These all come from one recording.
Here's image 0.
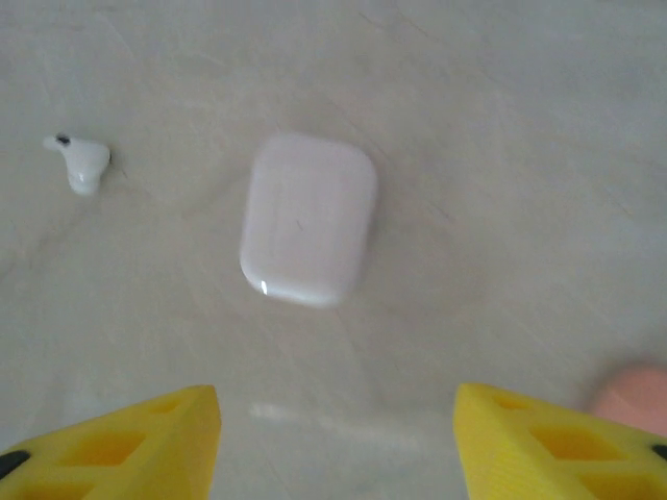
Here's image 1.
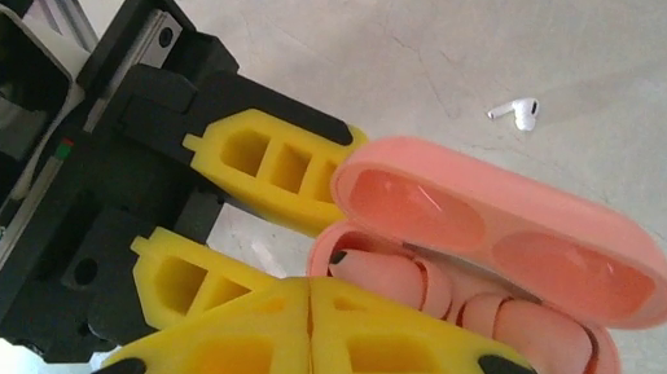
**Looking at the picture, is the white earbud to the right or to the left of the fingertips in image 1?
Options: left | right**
right

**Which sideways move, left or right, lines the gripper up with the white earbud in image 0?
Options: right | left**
left

